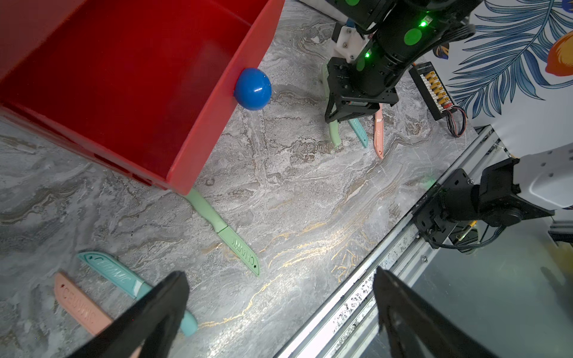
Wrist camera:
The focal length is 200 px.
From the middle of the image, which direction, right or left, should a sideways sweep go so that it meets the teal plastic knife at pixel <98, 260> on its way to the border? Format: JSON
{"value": "left"}
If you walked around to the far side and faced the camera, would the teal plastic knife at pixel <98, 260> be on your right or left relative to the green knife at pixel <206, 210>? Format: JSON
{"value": "right"}
